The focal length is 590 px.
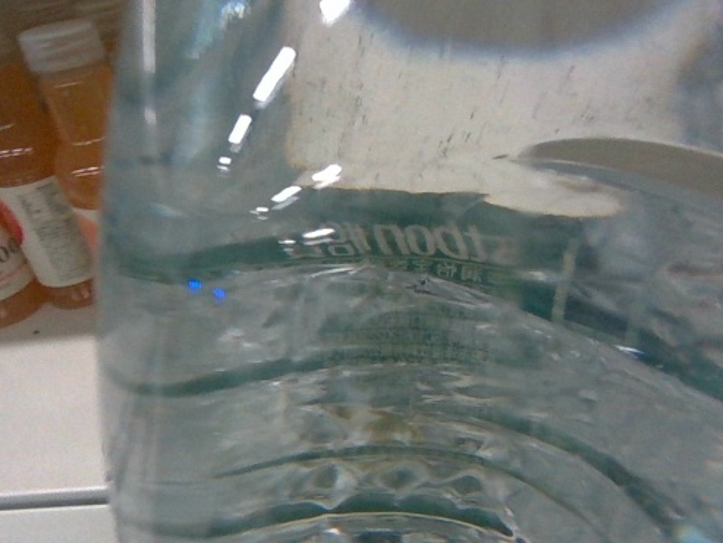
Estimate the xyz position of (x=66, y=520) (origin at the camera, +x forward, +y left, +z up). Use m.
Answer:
(0.308, 0.161, -0.136)

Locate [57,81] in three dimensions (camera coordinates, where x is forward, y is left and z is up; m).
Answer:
(0.323, 0.166, 0.103)

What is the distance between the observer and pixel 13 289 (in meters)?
0.434

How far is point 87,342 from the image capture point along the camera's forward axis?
0.412 m

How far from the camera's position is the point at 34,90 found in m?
0.385

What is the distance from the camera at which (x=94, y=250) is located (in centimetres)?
36.2

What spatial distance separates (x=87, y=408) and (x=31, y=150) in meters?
0.175

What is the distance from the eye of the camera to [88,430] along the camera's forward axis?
340 mm

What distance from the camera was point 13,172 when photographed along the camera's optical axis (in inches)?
15.31

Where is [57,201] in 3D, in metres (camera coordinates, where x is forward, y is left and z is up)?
(0.406, 0.210, 0.048)

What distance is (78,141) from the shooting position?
334 mm

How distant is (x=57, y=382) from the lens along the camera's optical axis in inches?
15.04

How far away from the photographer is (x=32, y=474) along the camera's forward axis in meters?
0.318
